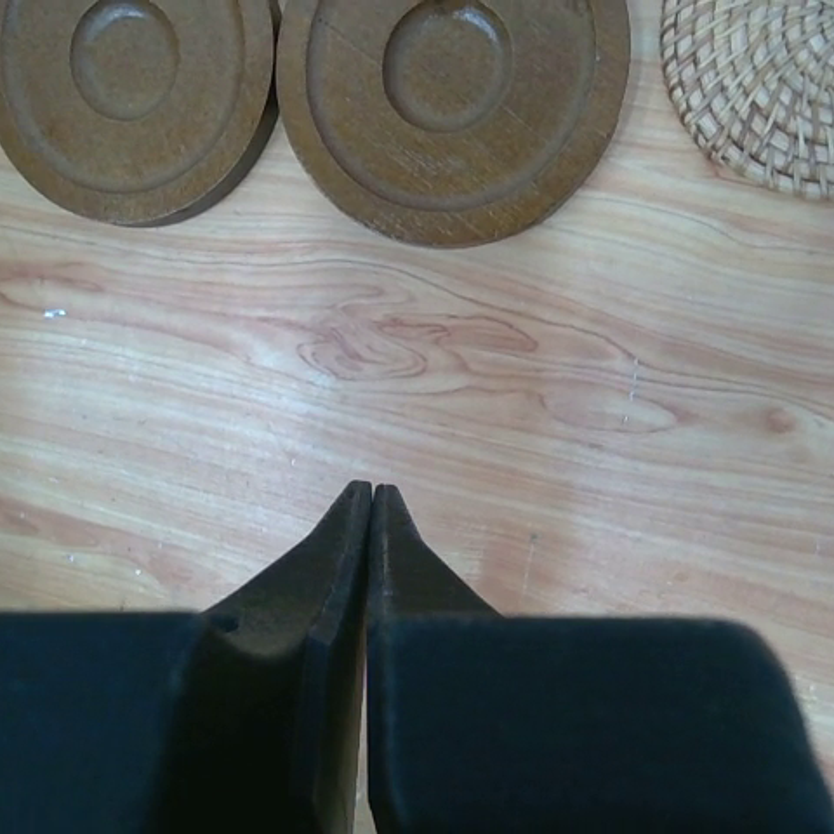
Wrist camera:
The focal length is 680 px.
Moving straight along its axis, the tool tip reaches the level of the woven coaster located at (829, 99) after 113 mm.
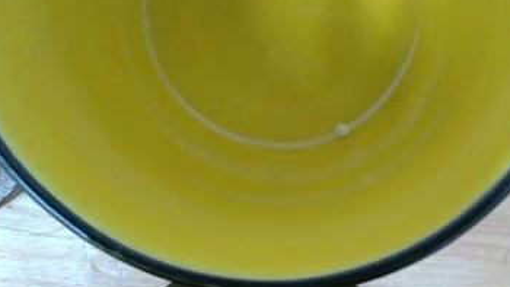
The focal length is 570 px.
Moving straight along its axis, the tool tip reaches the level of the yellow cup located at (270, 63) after 30 mm.
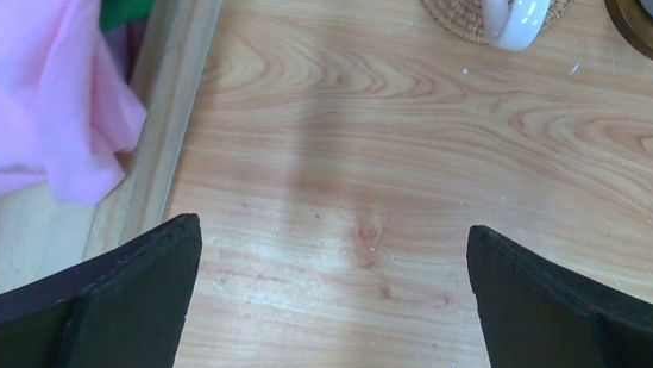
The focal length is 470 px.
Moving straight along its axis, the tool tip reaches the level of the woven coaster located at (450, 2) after 169 mm.
